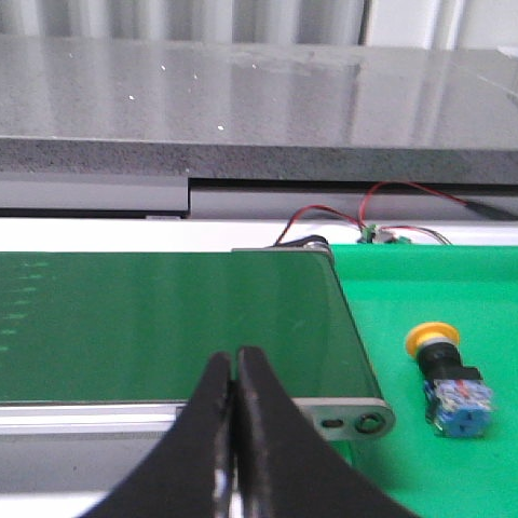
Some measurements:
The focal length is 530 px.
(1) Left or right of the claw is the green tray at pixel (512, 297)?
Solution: right
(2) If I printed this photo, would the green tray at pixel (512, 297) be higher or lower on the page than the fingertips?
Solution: higher
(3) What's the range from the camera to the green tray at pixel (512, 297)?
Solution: 47.4cm
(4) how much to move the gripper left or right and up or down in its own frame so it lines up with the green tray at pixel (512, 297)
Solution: 24.3cm right, then 13.8cm down
